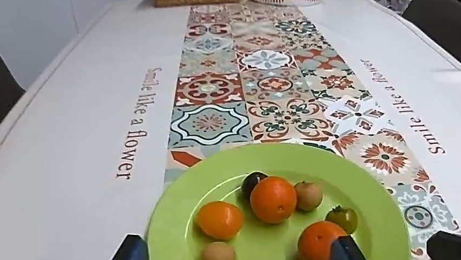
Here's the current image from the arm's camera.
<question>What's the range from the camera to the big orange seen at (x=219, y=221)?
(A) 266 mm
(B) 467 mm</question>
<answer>A</answer>
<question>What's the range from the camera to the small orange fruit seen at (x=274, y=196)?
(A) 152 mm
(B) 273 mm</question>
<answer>B</answer>
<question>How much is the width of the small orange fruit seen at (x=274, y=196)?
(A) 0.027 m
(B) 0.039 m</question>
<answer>B</answer>
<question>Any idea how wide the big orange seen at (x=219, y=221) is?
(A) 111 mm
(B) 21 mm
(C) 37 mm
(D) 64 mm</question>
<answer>C</answer>
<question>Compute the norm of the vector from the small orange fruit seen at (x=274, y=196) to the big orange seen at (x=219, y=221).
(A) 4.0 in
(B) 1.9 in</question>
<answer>B</answer>
